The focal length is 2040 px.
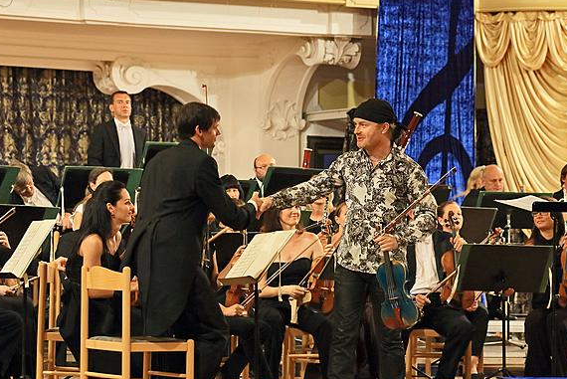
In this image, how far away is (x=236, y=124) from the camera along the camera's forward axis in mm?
18915

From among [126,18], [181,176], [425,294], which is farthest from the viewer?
[126,18]

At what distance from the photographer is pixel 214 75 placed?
1888cm

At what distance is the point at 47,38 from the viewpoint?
693 inches

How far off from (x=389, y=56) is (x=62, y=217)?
603 centimetres

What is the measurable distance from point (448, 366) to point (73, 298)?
8.86 ft

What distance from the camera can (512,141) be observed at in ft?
59.1

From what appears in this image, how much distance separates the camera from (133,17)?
16.9 m

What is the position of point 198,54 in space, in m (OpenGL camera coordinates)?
(-0.77, 1.23, -18.63)

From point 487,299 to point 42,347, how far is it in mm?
4744

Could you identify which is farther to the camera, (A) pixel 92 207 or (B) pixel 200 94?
(B) pixel 200 94

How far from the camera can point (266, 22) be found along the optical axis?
17.6m

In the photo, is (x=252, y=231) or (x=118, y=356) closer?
(x=118, y=356)

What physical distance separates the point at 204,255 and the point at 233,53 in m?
8.44

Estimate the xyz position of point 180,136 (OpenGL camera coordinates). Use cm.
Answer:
(-44, 23, -884)

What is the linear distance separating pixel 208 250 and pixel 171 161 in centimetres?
200

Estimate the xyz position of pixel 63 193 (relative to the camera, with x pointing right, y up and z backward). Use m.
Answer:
(-1.32, -0.02, -12.26)

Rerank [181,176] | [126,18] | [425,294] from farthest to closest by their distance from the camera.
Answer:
[126,18] → [425,294] → [181,176]

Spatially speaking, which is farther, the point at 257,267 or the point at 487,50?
the point at 487,50

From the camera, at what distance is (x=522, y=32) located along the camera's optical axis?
17988mm

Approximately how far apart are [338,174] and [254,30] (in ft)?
28.4

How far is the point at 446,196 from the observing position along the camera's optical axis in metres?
12.3

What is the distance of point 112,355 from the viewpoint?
31.1 feet
